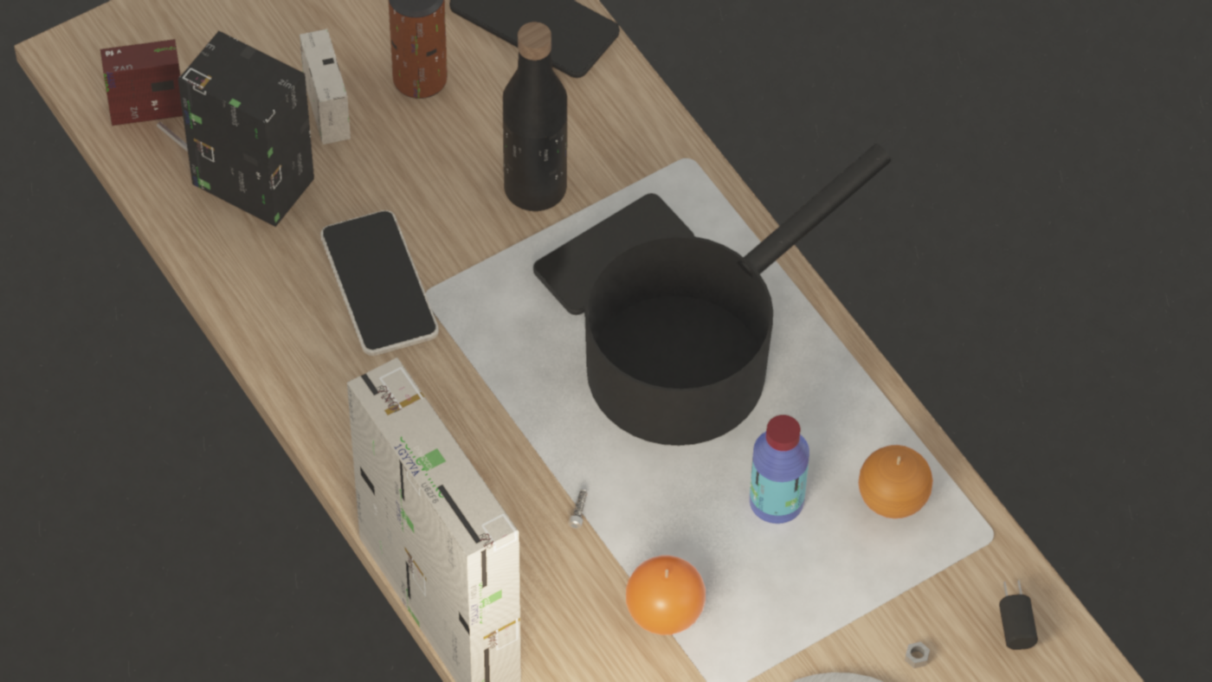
> depth of the can at x=418, y=47
[1] 1100 cm
[2] 627 cm
[3] 358 cm
[4] 204 cm
3
> The plug at x=1018, y=620 is how far from the camera?
[1] 331 cm
[2] 185 cm
[3] 593 cm
[4] 103 cm
1
> Could you tell me how far apart the point at x=136, y=75 and the can at x=418, y=47 really are?
[1] 27 cm
[2] 46 cm
1
> Where along the depth axis is the box at x=325, y=86, counting from the camera?
[1] 357 cm
[2] 1418 cm
[3] 711 cm
1
> Measure the straight-line distance from the point at x=316, y=341 to the phone at x=564, y=19.
[1] 44 cm
[2] 15 cm
[3] 30 cm
[4] 21 cm
1
